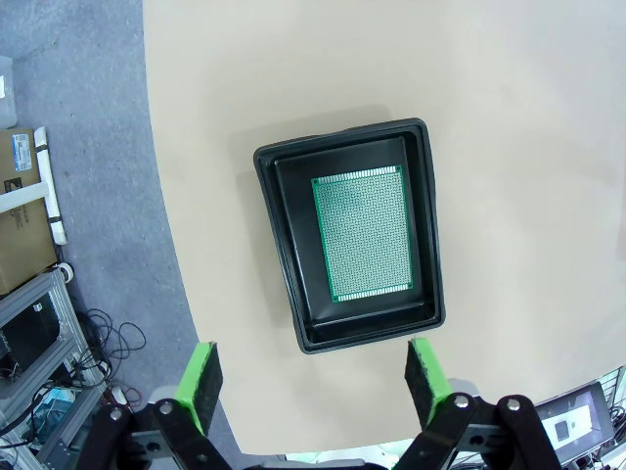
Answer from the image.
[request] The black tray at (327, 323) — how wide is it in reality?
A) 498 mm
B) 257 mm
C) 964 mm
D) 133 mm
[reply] D
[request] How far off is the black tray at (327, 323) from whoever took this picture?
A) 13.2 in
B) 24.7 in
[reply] A
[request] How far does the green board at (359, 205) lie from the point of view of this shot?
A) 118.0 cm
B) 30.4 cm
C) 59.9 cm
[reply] B
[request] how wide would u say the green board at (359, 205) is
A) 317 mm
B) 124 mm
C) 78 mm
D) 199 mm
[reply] C
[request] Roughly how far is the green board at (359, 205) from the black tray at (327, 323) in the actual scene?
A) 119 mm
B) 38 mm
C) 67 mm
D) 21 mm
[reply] A
